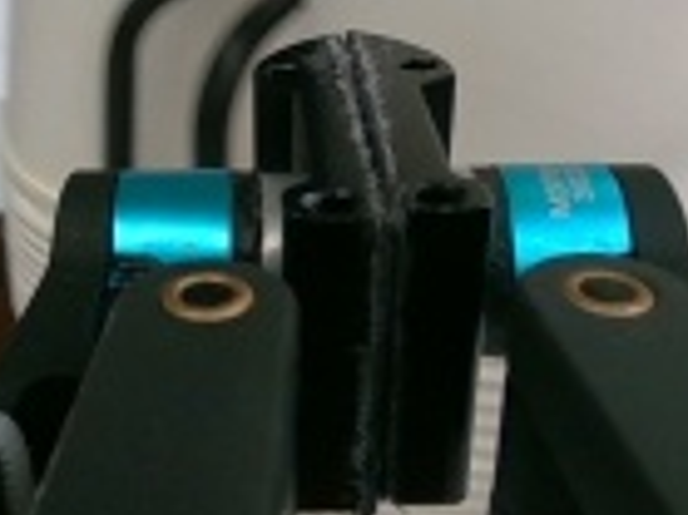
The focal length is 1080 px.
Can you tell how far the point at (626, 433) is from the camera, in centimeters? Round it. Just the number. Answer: 6
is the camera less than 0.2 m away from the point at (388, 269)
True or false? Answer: True
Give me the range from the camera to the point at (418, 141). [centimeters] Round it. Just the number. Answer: 9
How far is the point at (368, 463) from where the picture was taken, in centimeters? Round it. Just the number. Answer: 9
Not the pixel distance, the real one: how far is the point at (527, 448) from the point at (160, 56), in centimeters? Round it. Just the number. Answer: 14
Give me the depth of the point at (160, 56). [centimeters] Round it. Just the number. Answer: 20
